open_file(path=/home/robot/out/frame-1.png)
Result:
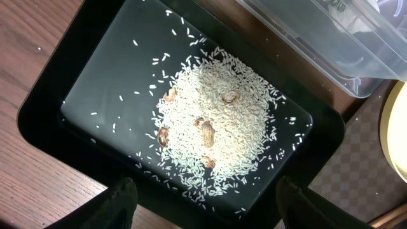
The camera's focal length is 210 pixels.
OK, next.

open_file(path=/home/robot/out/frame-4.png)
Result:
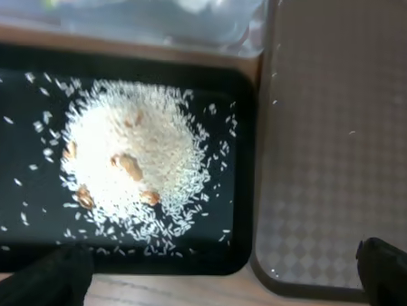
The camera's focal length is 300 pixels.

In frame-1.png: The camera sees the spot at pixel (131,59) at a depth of 0.214 meters.
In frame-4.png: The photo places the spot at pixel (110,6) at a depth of 0.314 meters.
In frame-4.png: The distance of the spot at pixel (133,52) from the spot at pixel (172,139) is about 0.103 meters.
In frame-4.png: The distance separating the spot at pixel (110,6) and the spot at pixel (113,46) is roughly 0.044 meters.
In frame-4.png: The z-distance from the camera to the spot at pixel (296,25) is 0.339 meters.
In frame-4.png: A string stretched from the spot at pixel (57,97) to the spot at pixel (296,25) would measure 0.272 meters.
